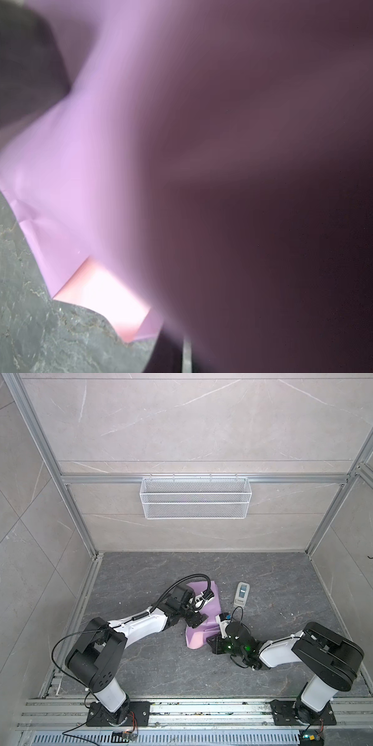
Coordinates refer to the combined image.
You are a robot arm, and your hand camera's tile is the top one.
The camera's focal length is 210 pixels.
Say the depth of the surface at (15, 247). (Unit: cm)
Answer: 24.7 centimeters.
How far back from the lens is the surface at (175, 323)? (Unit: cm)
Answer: 7.9 centimeters.
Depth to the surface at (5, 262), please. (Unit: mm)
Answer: 258 millimeters.
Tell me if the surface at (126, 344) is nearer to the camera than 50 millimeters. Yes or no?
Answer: No.
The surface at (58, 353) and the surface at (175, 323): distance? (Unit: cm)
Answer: 13.4 centimeters.
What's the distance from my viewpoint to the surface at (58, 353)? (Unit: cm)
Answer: 15.3 centimeters.
